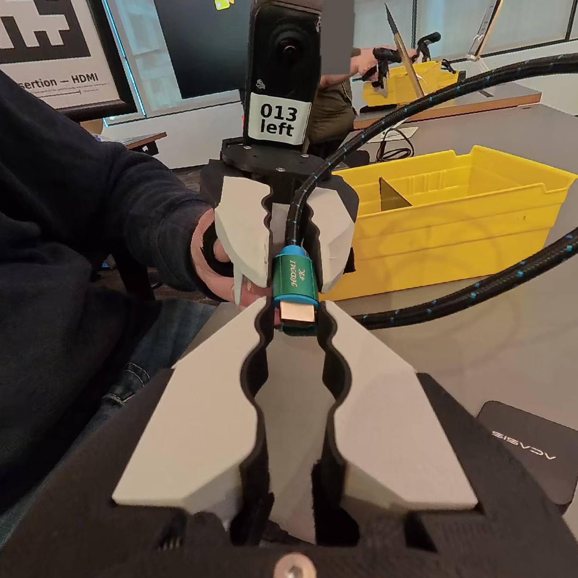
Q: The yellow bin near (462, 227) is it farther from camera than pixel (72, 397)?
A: Yep.
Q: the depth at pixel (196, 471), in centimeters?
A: 6.4 cm.
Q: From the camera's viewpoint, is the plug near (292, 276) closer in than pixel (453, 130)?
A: Yep.
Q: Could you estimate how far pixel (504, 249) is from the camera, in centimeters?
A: 39.7 cm.
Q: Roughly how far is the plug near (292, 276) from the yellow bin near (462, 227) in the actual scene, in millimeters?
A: 299 mm.
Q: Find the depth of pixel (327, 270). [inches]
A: 6.2 in.
